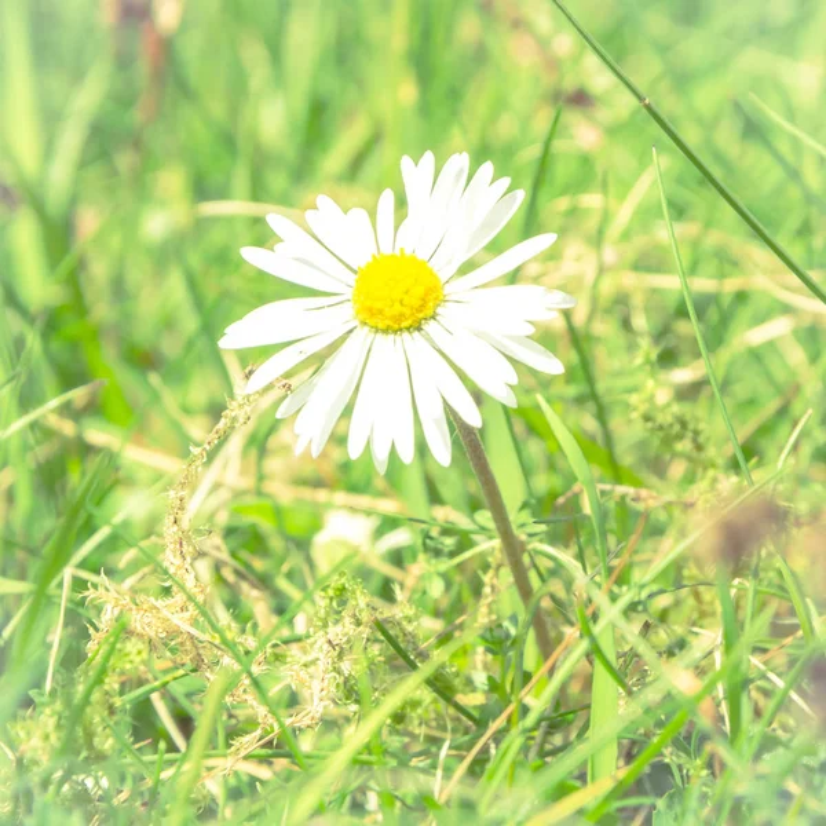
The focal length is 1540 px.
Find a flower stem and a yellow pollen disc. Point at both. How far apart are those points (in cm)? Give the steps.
Flower stem: pixel (503, 529), depth ~ 11.2 cm
Yellow pollen disc: pixel (395, 292), depth ~ 11.0 cm
Difference across the image ~ 1.9 cm
Depth difference = 11.2 - 11.0 = 0.2 cm
Distance = sqrt(difference across the image**2 + depth difference**2) = sqrt(1.9**2 + 0.2**2) = 1.9 cm
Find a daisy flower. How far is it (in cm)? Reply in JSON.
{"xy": [401, 311], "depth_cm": 11.0}
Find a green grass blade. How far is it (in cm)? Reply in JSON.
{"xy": [603, 636], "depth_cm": 10.9}
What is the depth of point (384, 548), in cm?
13.9
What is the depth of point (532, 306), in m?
0.105
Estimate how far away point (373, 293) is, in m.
0.111
